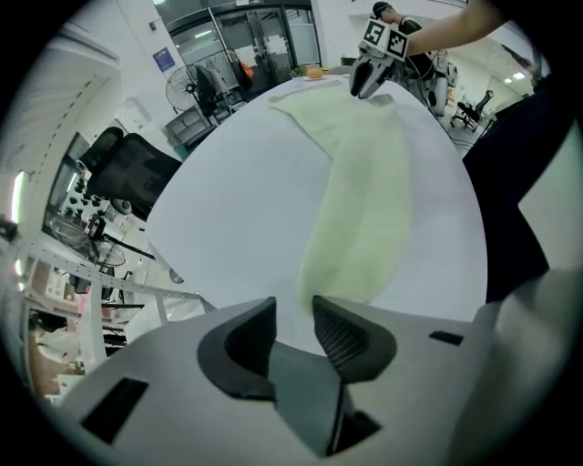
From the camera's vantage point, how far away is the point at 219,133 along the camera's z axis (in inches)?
13.37

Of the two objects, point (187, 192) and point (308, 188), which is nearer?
point (308, 188)

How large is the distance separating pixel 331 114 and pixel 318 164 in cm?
18.5

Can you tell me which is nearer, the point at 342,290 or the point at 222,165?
the point at 342,290

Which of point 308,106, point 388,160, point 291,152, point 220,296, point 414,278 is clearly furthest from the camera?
point 308,106

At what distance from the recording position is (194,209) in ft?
0.663

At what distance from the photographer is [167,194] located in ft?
0.843

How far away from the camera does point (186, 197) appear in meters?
0.226

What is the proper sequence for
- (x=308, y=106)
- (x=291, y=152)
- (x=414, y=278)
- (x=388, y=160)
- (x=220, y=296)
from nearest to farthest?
(x=414, y=278) → (x=220, y=296) → (x=388, y=160) → (x=291, y=152) → (x=308, y=106)

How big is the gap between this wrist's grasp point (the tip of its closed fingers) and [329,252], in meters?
0.053

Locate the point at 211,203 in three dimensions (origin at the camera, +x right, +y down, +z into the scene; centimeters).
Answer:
(-12.7, -4.6, 19.7)

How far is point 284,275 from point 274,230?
0.051m

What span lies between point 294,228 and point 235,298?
9.8cm

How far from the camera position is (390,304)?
0.100 meters

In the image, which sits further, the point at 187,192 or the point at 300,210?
the point at 187,192

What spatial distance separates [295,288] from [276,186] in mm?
133

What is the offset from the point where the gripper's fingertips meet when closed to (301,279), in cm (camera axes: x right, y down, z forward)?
(0.3, -0.5, 2.4)

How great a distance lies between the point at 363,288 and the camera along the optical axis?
12.4 centimetres

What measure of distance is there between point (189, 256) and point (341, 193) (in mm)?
218

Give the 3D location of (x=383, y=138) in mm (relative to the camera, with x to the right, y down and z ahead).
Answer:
(162, -166, 187)

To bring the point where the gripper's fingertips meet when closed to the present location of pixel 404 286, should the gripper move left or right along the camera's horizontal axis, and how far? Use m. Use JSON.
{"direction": "right", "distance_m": 0.097}

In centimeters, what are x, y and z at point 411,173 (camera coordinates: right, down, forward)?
(17.3, -8.5, 15.2)

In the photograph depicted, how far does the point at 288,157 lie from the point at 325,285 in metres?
0.196

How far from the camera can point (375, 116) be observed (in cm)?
22.0

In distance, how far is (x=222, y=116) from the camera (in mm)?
2320

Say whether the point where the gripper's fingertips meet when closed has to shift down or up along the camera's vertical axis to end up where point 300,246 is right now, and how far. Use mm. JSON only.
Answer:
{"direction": "up", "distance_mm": 39}

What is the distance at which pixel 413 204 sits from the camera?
0.133 m
